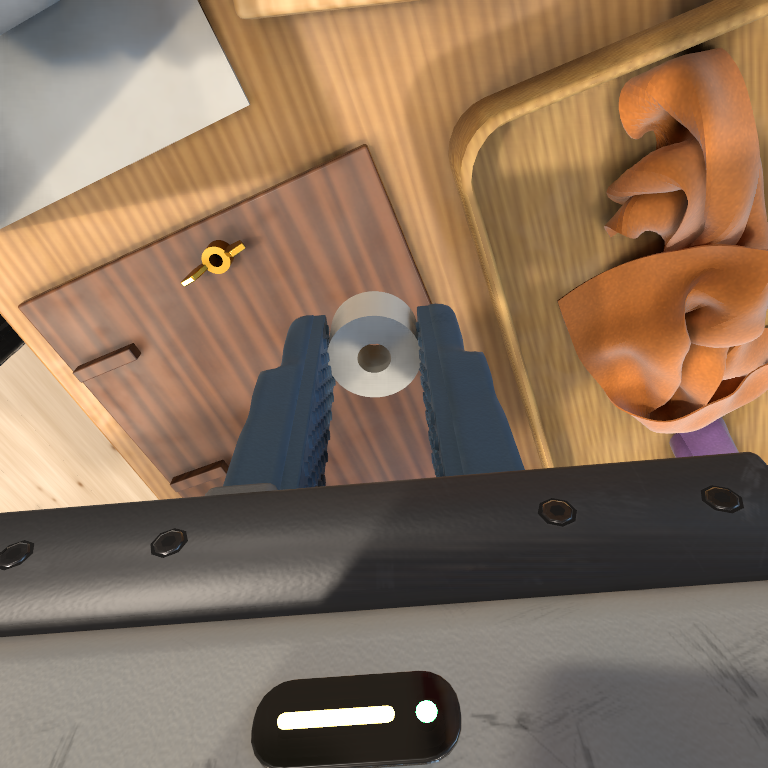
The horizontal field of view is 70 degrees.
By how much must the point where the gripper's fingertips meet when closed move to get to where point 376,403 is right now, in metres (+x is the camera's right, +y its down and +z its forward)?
(-0.003, 0.028, 0.267)

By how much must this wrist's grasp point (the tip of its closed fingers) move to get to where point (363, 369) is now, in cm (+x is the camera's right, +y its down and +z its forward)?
(-0.3, 0.9, -0.9)

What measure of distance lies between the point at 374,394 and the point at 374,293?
29 mm

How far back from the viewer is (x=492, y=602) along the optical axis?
62 mm

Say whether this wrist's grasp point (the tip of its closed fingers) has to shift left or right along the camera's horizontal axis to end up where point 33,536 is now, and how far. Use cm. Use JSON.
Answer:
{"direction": "left", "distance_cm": 4.5}

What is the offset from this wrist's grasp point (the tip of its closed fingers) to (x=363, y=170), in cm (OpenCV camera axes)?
(-1.0, -11.7, 17.2)

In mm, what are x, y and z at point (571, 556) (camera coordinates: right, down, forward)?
(22, 20, 65)

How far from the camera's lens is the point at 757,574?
0.062 meters

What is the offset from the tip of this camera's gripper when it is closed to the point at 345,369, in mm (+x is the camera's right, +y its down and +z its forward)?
(-8, 9, -9)

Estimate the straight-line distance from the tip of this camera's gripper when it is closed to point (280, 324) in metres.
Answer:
0.241

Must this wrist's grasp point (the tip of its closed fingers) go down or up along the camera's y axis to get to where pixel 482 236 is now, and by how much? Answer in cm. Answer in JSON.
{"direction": "up", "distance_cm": 6.8}

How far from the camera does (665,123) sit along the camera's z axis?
1.054 feet

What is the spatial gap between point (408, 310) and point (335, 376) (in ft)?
0.093

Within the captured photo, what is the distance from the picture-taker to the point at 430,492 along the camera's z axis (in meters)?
0.076

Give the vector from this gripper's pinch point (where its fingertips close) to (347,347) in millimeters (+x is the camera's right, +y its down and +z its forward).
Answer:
(-7, 3, -13)

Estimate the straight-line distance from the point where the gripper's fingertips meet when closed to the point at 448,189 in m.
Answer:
0.223

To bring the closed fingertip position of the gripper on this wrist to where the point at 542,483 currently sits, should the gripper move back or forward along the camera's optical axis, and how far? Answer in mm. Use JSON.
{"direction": "back", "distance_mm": 88}

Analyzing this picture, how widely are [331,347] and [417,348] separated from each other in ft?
0.077

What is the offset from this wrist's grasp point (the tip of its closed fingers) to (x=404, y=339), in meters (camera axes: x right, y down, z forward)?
(0.008, 0.001, -0.014)

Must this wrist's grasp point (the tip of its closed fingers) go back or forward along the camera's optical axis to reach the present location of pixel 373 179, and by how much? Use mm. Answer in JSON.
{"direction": "forward", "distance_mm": 175}
